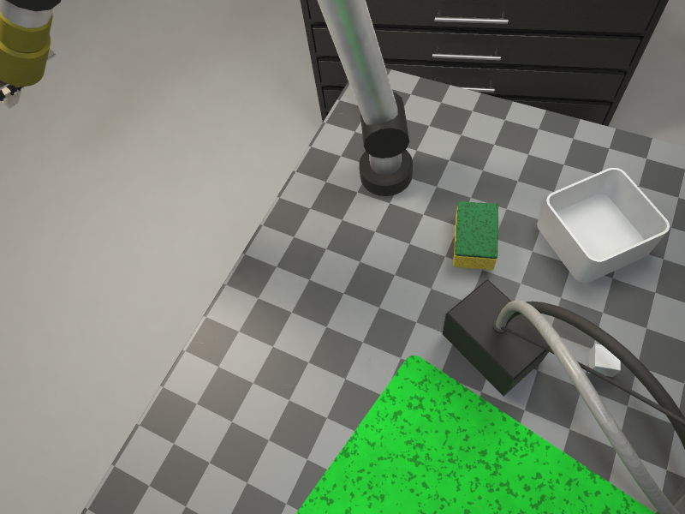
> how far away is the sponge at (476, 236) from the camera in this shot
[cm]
76.1 centimeters.
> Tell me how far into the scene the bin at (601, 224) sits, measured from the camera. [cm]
79.3 centimeters.
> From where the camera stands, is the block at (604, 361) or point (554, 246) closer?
The block at (604, 361).
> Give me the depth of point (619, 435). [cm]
43.4 centimeters.
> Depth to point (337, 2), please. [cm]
56.9 centimeters.
